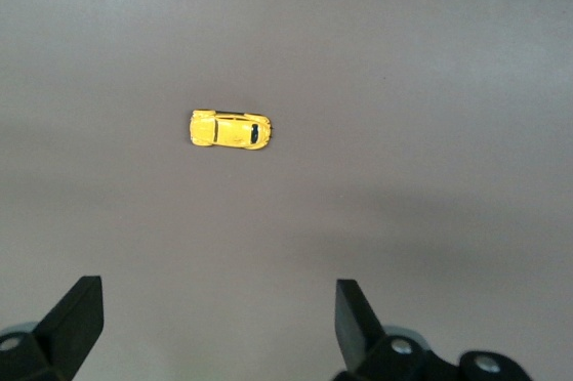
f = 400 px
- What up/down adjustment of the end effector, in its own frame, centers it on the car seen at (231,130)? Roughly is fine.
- Move the gripper 4 centimeters up.
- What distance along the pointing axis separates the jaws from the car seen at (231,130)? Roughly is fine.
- 35 centimeters along the approach axis.
